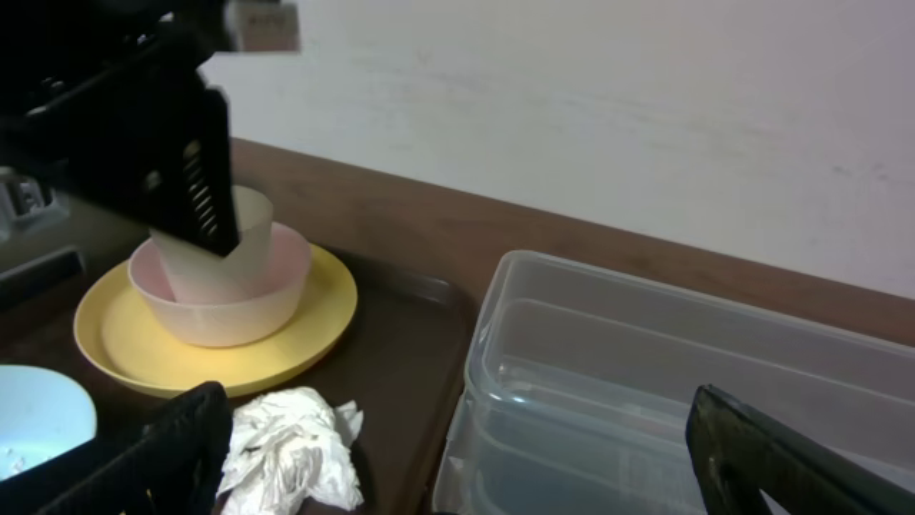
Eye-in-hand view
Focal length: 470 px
> Pushing it toward the image centre, which direction does the pale cream bowl at 245,299 go: left or right? Format: JSON
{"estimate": "right"}
> Dragging the pale cream bowl at 245,299 to the right in the image: away from the centre or toward the centre? Format: JSON
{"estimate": "toward the centre"}
